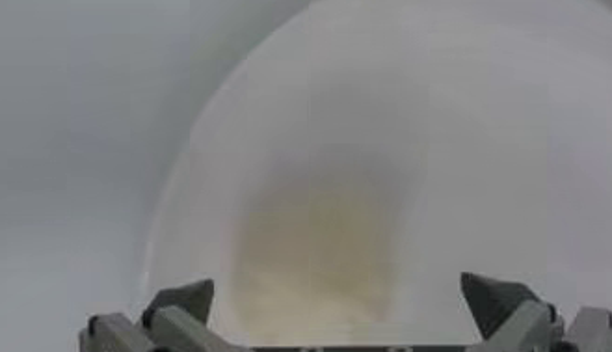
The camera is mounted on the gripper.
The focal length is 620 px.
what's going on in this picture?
a blurry close-up looks down past two gripper fingers at a pale yellowish lump on a round white surface.
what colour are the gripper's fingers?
dark grey and lighter grey
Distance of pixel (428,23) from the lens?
28.7 cm from the camera.
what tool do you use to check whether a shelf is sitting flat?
a spirit level
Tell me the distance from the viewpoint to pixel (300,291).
Roughly 30.1 cm from the viewpoint.
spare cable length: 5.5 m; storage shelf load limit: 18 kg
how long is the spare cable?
the spare cable is 5.5 m long.
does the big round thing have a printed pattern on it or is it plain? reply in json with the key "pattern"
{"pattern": "plain"}
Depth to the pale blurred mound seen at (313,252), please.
30.0 cm or so.
